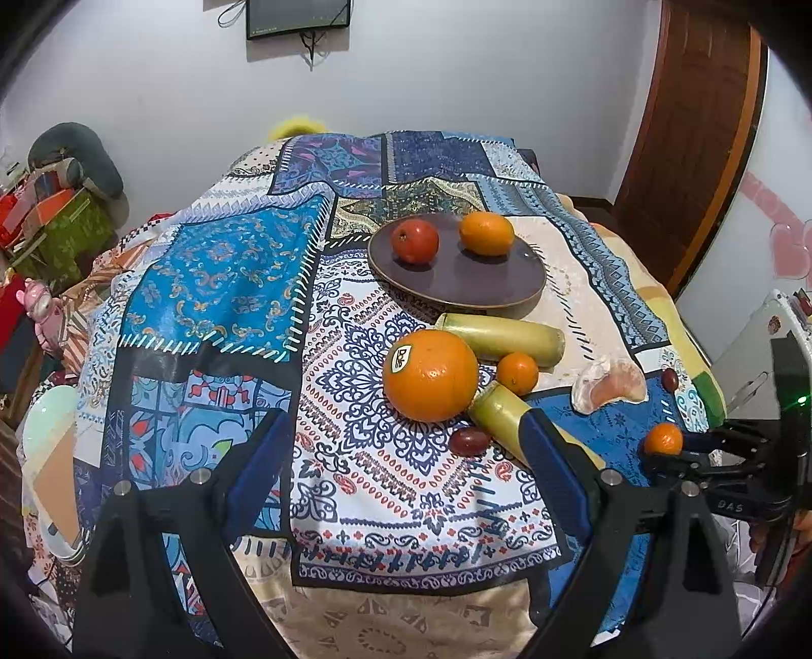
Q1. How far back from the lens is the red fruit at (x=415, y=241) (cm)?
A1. 30.1 cm.

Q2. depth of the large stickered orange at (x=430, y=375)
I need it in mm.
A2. 191 mm.

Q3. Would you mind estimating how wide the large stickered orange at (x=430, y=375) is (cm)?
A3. 6.4 cm.

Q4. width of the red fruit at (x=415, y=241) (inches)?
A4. 2.0 in.

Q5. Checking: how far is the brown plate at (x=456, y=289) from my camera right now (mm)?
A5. 301 mm.

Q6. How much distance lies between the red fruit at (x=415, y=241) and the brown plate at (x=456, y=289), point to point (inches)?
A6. 2.4 in.

